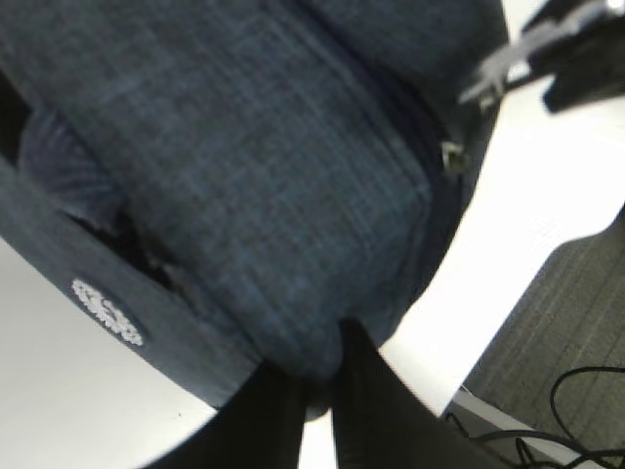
**In this image, is the point at (593, 300) over 20 in away from the camera? Answer yes or no.**
Yes

**How much distance separates the camera from the point at (253, 386)? Answer in inches. Leave out the unit.**
3.3

**What depth would a depth sensor at the camera report for the point at (327, 438)? Answer in inches. Leave out the unit.**
4.0

**camera to the point at (5, 387) distance pls
Answer in inches. Leave out the unit.**
9.0

**I'd like to know the distance between the point at (5, 387) and the point at (593, 300). Answer in inches. Leave out the unit.**
48.4

**how far away is the point at (534, 408) from the camera in this shot
Answer in inches. Leave out the unit.**
40.7

